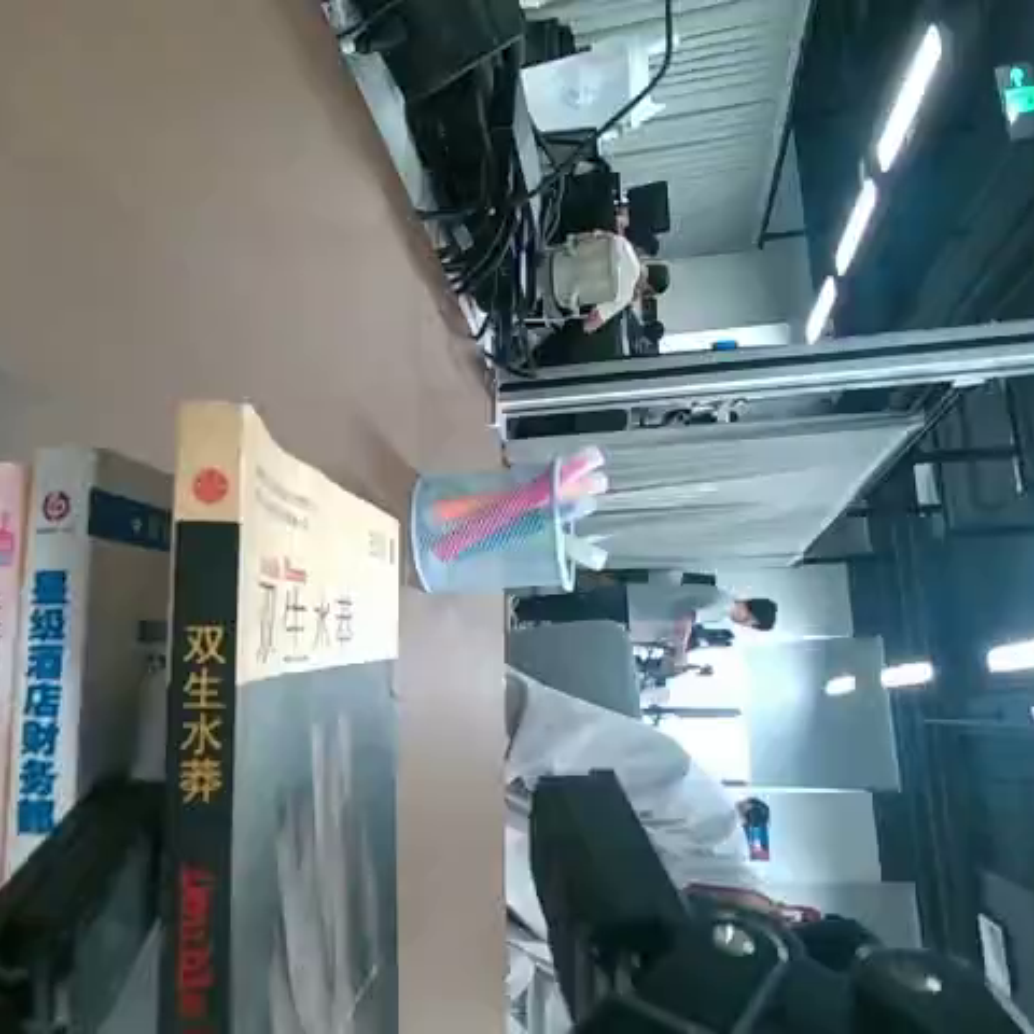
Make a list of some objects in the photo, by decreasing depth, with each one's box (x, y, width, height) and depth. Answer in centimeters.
- fluorescent ceiling light: [881, 661, 54, 28], 589.1 cm
- fluorescent ceiling light: [806, 276, 32, 69], 548.8 cm
- fluorescent ceiling light: [834, 177, 45, 99], 508.4 cm
- fluorescent ceiling light: [877, 26, 67, 146], 430.7 cm
- blue and white book: [6, 448, 166, 424], 16.2 cm

